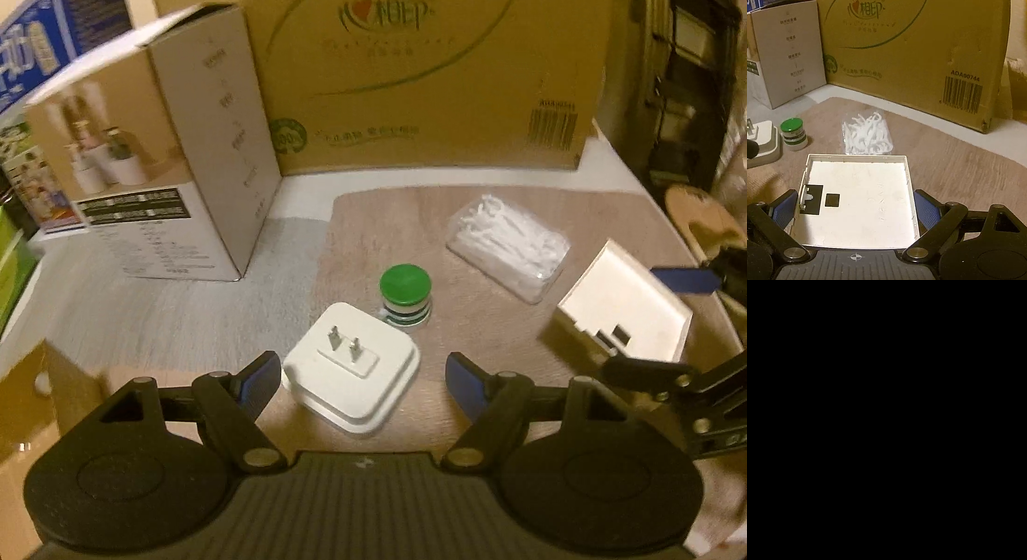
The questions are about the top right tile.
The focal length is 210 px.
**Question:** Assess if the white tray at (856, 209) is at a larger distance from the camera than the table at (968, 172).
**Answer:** no

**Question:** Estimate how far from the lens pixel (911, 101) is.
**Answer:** Somewhere near 32.5 cm.

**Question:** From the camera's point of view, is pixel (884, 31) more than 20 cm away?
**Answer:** yes

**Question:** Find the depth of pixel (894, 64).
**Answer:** 30.6 cm from the camera.

